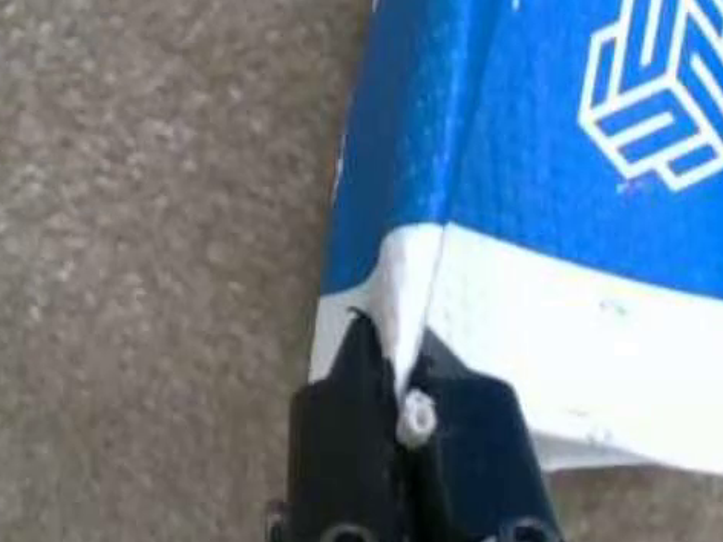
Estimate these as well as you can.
Operator: What distance separates the flattened blue paper cup located at 565,107 from the camera? Reply in plain English.
Robot: About 14.4 cm.
Operator: Between the spot at pixel 668,166 and the flattened blue paper cup located at 565,107, what's the distance? Reply in plain English.
Robot: Close to 2.1 cm.
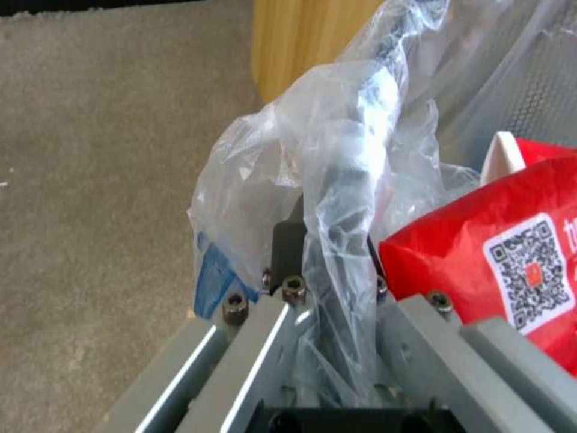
Operator: What distance separates the spot at pixel 290,285 from the camera? Reply in plain English.
Robot: About 10.4 cm.
Operator: Between the spot at pixel 390,373 and the spot at pixel 144,67, what's the distance? Reply in plain English.
Robot: Close to 79.7 cm.
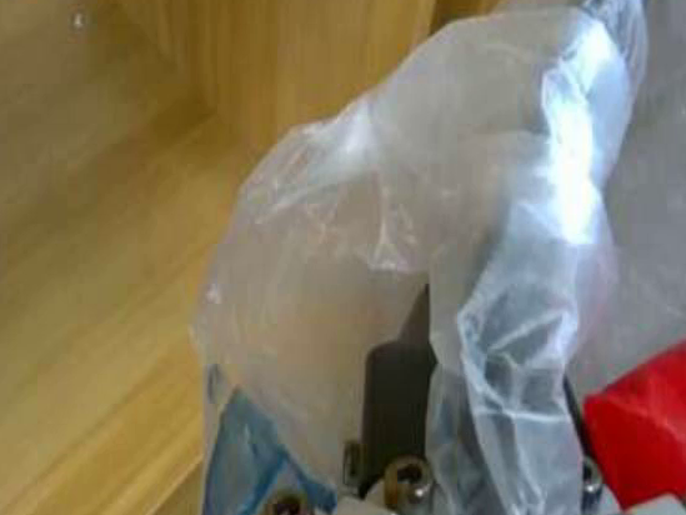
Operator: What distance separates the spot at pixel 330,209 from the camera? Reply in plain English.
Robot: About 15.2 cm.
Operator: Between the spot at pixel 113,75 and the spot at pixel 330,209, what's the distance? Reply in plain English.
Robot: Close to 45.8 cm.
